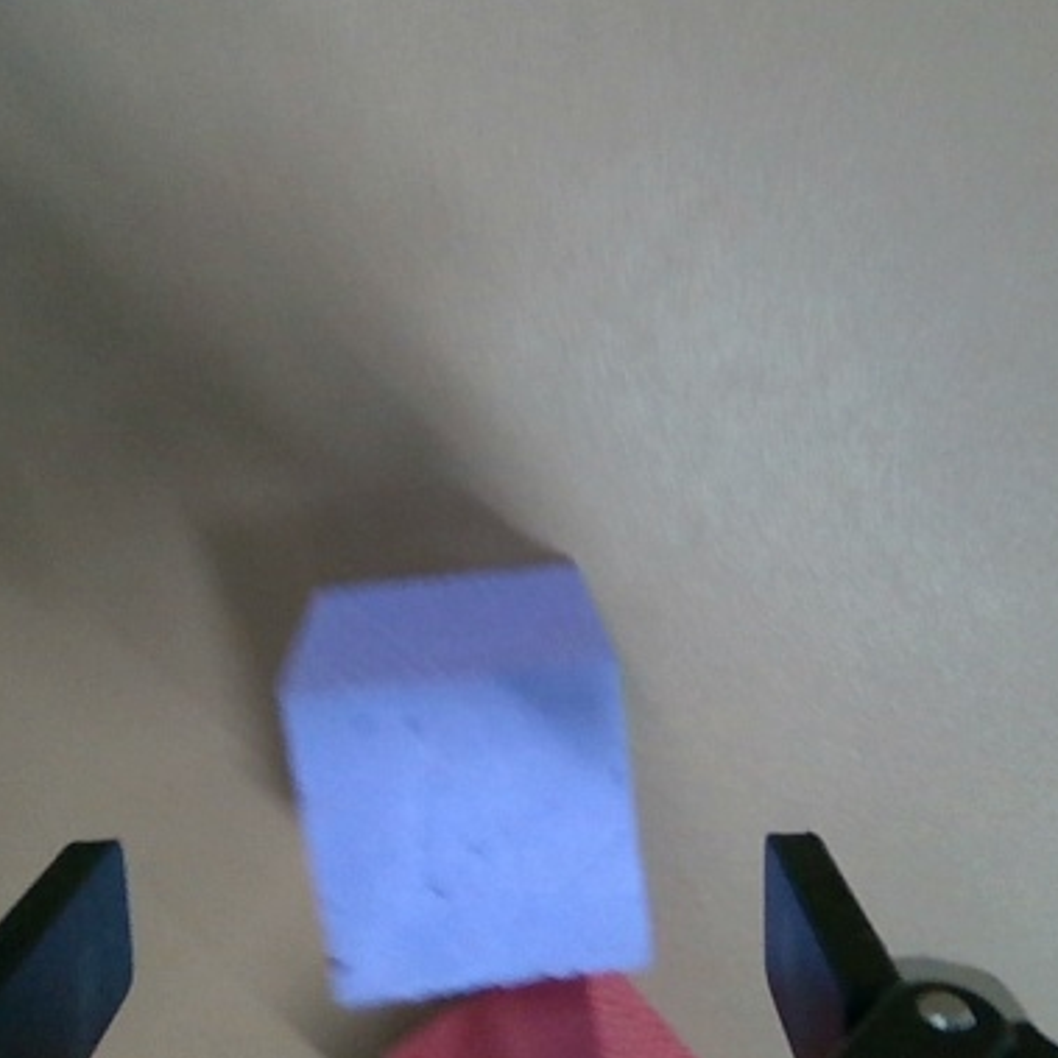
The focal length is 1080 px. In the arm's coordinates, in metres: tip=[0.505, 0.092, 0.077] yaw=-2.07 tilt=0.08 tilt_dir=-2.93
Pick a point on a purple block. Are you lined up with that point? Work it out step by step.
Purple block: at (453, 718)
Where the gripper would land: (449, 780)
Error right in the image ≈ 0.001 m
Error up in the image ≈ 0.011 m
Image right, in the arm's axes = (cos(yaw), sin(yaw)) = (cos(-2.07), sin(-2.07)) = (-0.479, -0.878)
Image up, in the arm's axes = (-sin(yaw), cos(yaw)) = (0.878, -0.479)
Move = error right × image right + error up × image up = 0.001 × (-0.479, -0.878) + 0.011 × (0.878, -0.479) = (0.009, -0.006) m
Goal = tip + move = (0.505, 0.092) + (0.009, -0.006) = (0.514, 0.086) m
Length of the move = √(0.009² + (-0.006)²) = 0.011 m
Lined up (within 0.02 m)? 0.011 < 0.02, so yes
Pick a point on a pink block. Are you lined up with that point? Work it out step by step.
Pink block: at (579, 1051)
Where the gripper would land: (449, 780)
Error right in the image ≈ 0.025 m
Error up in the image ≈ -0.075 m
Image right, in the arm's axes = (cos(yaw), sin(yaw)) = (cos(-2.07), sin(-2.07)) = (-0.479, -0.878)
Image up, in the arm's axes = (-sin(yaw), cos(yaw)) = (0.878, -0.479)
Move = error right × image right + error up × image up = 0.025 × (-0.479, -0.878) + (-0.075) × (0.878, -0.479) = (-0.078, 0.014) m
Goal = tip + move = (0.505, 0.092) + (-0.078, 0.014) = (0.427, 0.106) m
Length of the move = √((-0.078)² + 0.014²) = 0.079 m
Lined up (within 0.02 m)? 0.079 ≥ 0.02, so no
